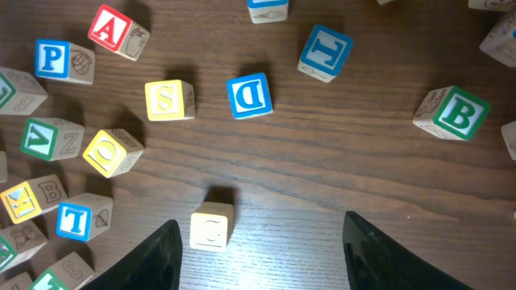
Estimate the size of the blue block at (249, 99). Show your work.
Actual span ~ 3.0 cm
Endpoints: (244, 77), (253, 116)
Span in pixels = sqrt((253 - 244)**2 + (116 - 77)**2) = 40 px
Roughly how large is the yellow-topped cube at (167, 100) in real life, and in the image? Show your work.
Actual span ~ 3.7 cm
Endpoints: (146, 102), (193, 98)
Span in pixels = sqrt((193 - 146)**2 + (102 - 98)**2) = 47 px
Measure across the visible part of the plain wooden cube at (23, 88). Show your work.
Actual span ~ 3.9 cm
Endpoints: (23, 72), (23, 114)
Span in pixels = 114 - 72 = 42 px
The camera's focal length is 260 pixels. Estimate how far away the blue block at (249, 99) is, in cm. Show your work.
Distance = focal length * actual span / span in pixels = 260 * 3.0 / 40 = 19.5 cm
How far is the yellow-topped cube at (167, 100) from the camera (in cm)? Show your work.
Distance = focal length * actual span / span in pixels = 260 * 3.7 / 47 = 20.5 cm
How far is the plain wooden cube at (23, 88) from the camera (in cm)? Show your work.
Distance = focal length * actual span / span in pixels = 260 * 3.9 / 42 = 24.1 cm
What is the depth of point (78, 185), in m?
0.250
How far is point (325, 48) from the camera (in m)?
0.190
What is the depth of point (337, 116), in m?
0.222
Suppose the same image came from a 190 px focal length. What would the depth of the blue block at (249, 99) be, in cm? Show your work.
Distance = focal length * actual span / span in pixels = 190 * 3.0 / 40 = 14.2 cm
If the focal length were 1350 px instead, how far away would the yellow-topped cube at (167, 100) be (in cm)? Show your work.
Distance = focal length * actual span / span in pixels = 1350 * 3.7 / 47 = 106.3 cm
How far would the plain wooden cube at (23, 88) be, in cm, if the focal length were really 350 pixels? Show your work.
Distance = focal length * actual span / span in pixels = 350 * 3.9 / 42 = 32.5 cm
